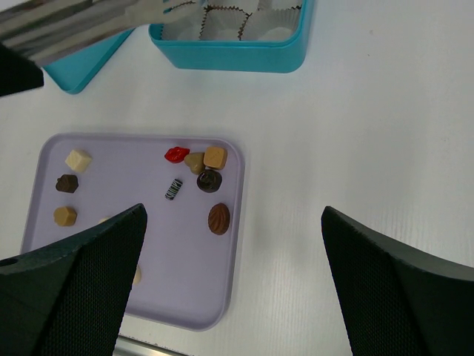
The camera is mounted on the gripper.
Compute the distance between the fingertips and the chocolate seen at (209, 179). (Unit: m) around 0.190 m
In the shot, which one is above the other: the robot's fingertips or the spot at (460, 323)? the robot's fingertips
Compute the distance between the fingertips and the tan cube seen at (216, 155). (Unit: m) around 0.199 m
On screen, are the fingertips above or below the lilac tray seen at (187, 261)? above
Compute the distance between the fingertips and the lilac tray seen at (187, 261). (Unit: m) around 0.218 m
